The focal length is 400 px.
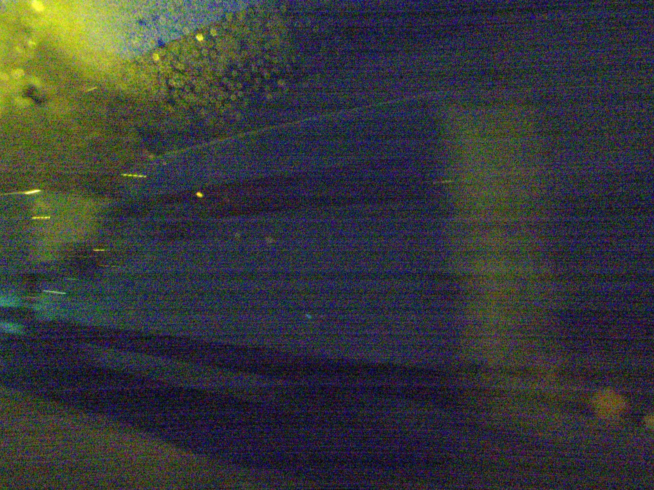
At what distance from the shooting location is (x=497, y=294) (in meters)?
2.41

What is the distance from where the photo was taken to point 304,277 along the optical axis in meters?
2.98

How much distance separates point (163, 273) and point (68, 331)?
6.25ft

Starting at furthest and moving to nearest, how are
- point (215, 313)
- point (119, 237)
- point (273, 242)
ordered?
point (119, 237), point (215, 313), point (273, 242)

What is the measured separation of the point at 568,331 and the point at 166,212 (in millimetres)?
6689

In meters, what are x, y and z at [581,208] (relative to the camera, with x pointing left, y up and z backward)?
(-4.80, 0.66, -7.53)

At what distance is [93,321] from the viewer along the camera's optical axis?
4530 mm

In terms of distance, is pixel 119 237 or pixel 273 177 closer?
pixel 273 177

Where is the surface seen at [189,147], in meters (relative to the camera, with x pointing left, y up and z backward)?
(1.35, 0.92, -3.97)

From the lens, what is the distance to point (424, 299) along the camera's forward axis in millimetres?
2490

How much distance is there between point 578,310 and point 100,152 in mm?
14335

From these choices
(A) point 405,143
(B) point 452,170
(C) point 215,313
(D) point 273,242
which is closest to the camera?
(B) point 452,170

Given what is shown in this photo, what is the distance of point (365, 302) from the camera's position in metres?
2.69

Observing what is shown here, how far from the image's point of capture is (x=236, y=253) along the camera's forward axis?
3398 millimetres

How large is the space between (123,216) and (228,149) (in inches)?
61.8

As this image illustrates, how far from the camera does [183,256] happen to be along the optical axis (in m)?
3.75

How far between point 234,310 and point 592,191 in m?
7.21

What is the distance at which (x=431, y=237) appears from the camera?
2542mm

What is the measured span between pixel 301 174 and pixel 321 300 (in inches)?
38.4

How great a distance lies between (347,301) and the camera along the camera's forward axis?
277 cm

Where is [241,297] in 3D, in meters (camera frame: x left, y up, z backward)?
(0.70, -0.42, -3.30)

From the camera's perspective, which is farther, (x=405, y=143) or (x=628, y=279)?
(x=628, y=279)

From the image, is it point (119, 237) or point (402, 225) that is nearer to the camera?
point (402, 225)
